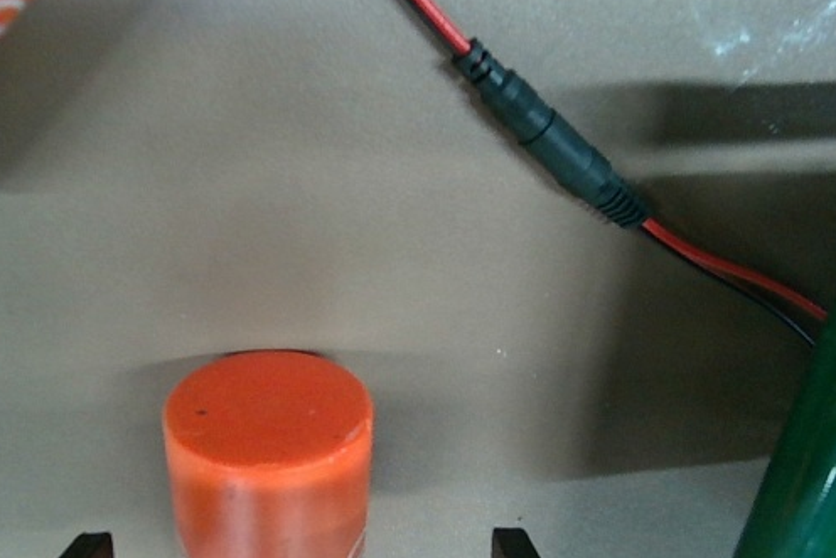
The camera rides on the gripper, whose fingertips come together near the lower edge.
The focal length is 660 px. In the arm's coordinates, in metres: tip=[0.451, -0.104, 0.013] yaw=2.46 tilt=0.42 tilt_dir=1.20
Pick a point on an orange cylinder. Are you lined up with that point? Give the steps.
Orange cylinder: at (265, 427)
Going straight down, the gripper lands at: (306, 545)
Error right in the image ≈ -0.007 m
Error up in the image ≈ 0.043 m
Image right, in the arm's axes = (cos(yaw), sin(yaw)) = (cos(2.46), sin(2.46)) = (-0.777, 0.630)
Image up, in the arm's axes = (-sin(yaw), cos(yaw)) = (-0.630, -0.777)
Move = error right · image right + error up · image up = -0.007 · (-0.777, 0.630) + 0.043 · (-0.630, -0.777) = (-0.022, -0.038) m
Target = tip + move = (0.451, -0.104) + (-0.022, -0.038) = (0.429, -0.142) m
Length of the move = √((-0.022)² + (-0.038)²) = 0.044 m
Lined up (within 0.02 m)? 0.044 ≥ 0.02, so no
